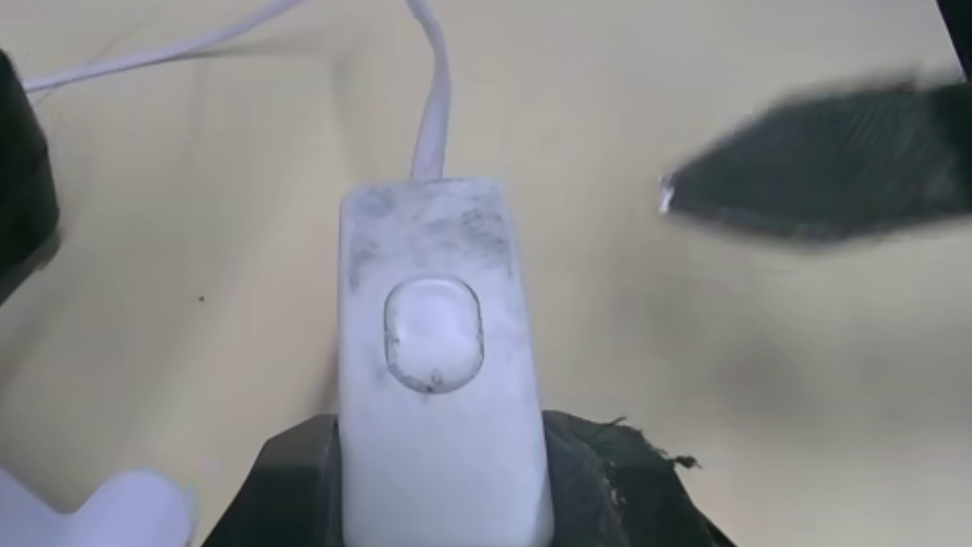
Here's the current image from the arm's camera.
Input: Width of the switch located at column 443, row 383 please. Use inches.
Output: 0.5 inches or so.
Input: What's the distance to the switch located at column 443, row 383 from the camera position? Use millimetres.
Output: Depth: 91 millimetres.
